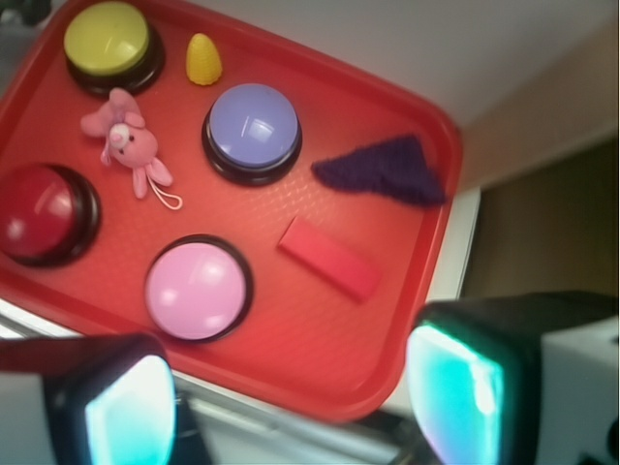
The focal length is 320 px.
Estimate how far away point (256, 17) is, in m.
0.28
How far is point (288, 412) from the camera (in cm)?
26.2
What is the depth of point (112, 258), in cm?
26.1
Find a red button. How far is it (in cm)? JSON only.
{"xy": [39, 212], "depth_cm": 22.4}
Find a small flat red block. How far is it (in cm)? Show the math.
Position in the image: (329, 259)
Endpoints: (287, 229), (374, 289)
Size in pixels = sqrt((374 - 287)^2 + (289 - 229)^2) = 106 px
Physical size: about 9.4 cm
Distance = focal length * physical size / size in pixels = 320 * 9.4 / 106 = 28.4 cm
